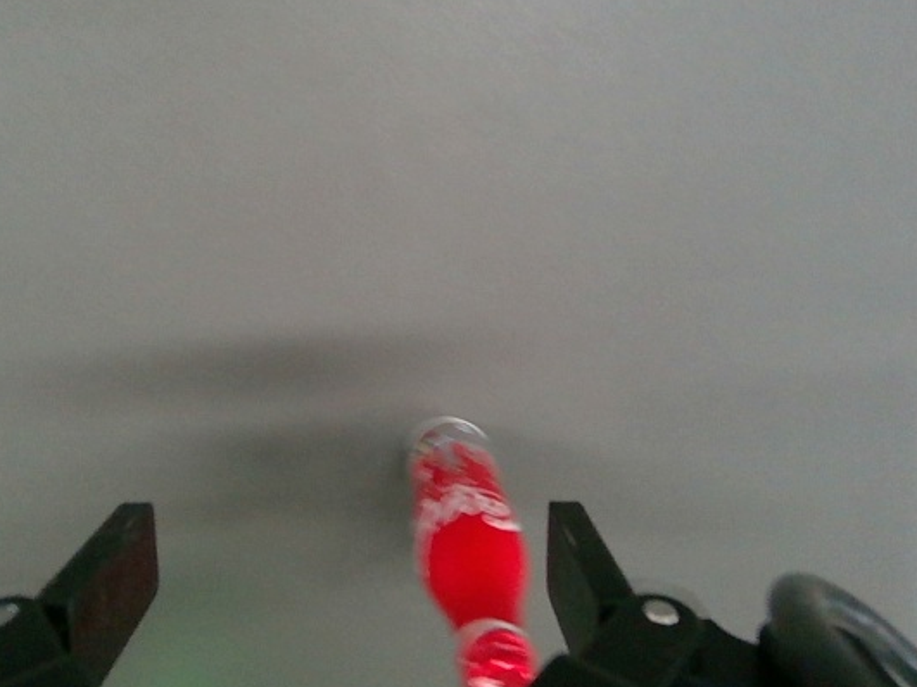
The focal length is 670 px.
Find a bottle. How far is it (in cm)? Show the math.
Position in the image: (468, 542)
Edges: (417, 562), (526, 554)
Apparent size = √((526 − 417)² + (562 − 554)²) = 109 px
True size ≈ 5.0 cm
Depth = focal length × true size ÷ apparent size = 670 × 5.0 ÷ 109 = 30.7 cm
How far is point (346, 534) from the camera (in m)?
0.437
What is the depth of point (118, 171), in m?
0.378
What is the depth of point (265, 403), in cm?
41.4
